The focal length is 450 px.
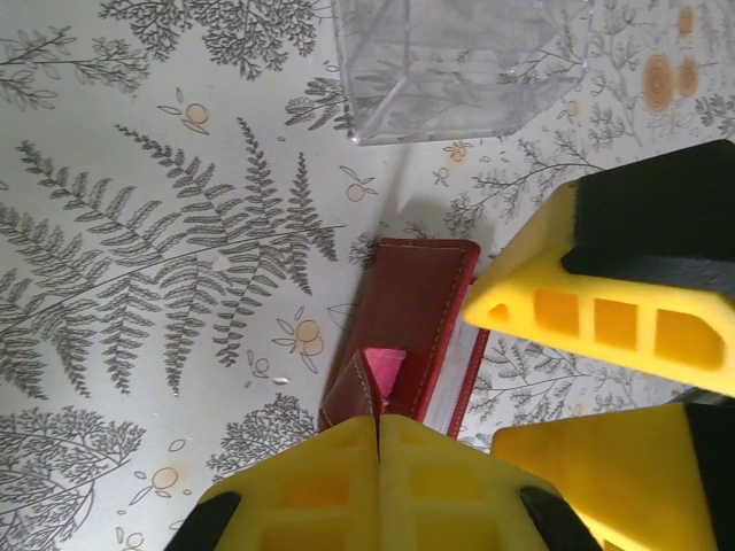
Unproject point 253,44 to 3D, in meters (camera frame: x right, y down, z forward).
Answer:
(-0.047, -0.092, 0.176)

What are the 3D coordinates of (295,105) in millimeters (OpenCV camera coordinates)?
(-32, -72, 188)

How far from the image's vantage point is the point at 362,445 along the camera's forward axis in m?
0.077

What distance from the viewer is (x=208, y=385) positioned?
18.3 centimetres

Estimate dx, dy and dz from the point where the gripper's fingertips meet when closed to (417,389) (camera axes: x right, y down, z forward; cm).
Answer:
(1.3, 0.2, 4.9)

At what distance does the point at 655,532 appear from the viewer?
11.1 centimetres

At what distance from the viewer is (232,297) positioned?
0.184 metres

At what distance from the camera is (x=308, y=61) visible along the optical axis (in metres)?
0.188

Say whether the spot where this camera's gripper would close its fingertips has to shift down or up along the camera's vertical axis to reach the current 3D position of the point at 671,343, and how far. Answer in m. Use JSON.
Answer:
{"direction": "up", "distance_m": 0.022}

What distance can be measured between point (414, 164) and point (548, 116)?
10.3 centimetres

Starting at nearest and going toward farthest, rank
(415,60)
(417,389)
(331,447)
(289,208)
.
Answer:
(331,447) → (417,389) → (289,208) → (415,60)

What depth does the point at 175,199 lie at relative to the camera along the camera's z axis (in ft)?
0.554

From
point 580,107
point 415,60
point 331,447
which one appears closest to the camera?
point 331,447

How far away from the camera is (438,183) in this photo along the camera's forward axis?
229 millimetres

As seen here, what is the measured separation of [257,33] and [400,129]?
71 millimetres

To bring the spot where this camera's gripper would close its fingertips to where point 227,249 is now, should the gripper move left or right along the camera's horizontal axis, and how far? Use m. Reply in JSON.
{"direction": "left", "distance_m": 0.060}

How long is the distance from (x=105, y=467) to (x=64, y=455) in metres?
0.015

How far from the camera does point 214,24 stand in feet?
0.552

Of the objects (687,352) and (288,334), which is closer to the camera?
(687,352)

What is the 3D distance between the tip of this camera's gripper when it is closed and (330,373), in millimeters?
120

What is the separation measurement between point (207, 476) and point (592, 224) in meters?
0.179

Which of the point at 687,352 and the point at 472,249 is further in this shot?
the point at 472,249

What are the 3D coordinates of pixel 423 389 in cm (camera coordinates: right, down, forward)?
(1.6, 3.6, 14.2)

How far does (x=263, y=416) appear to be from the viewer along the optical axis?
0.197 m

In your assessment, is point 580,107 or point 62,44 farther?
point 580,107

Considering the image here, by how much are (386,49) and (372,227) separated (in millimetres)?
81
